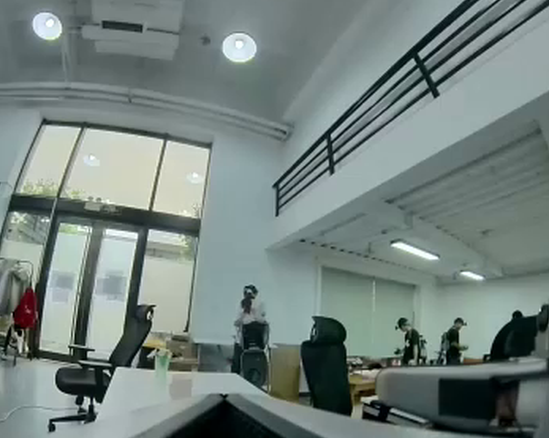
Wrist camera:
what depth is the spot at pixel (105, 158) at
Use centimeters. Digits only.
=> 371.3
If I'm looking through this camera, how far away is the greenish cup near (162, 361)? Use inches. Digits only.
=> 37.4
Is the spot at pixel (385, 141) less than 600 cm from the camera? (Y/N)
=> Y
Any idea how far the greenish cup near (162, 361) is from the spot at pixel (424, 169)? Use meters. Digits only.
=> 2.505
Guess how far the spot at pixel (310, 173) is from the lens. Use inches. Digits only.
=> 145.1
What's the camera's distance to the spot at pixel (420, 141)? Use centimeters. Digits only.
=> 207.3
